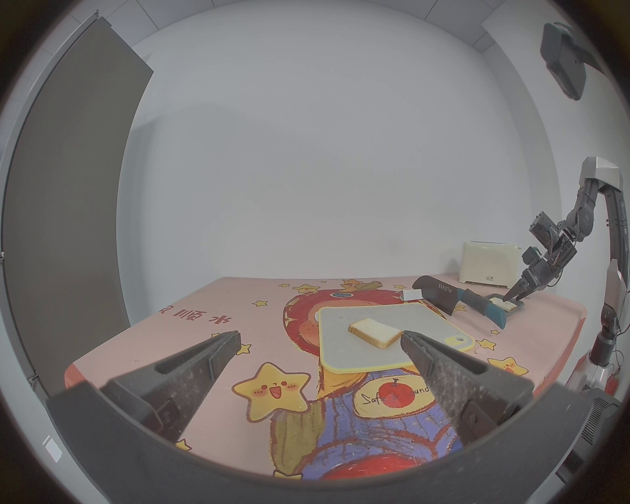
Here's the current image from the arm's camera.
whether pixel x=237, y=291 is farther from the viewer than pixel x=412, y=210
Return a boolean.
False
whether pixel x=354, y=199 is farther from the viewer than pixel x=225, y=338
Return a boolean.
True
whether pixel x=200, y=327 is farther from the viewer than pixel x=177, y=150
Return a boolean.
False
What's the distance between pixel x=412, y=210 and pixel x=225, y=338? Round it.
77 centimetres
